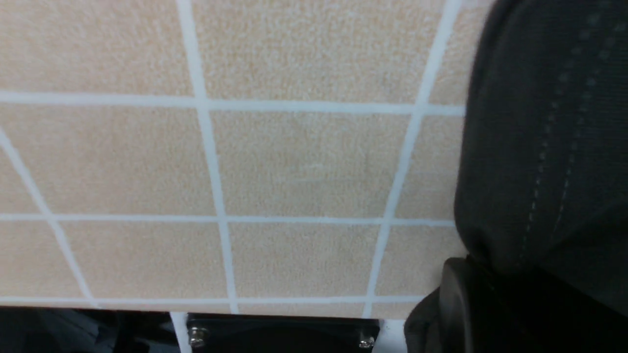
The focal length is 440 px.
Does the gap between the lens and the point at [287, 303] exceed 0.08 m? Yes
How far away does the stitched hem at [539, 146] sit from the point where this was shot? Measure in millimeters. 97 mm
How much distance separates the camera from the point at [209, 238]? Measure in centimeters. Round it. 13 cm
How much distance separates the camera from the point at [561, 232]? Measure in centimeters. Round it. 11 cm
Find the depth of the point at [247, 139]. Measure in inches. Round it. 4 in
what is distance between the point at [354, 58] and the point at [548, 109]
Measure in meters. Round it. 0.04 m
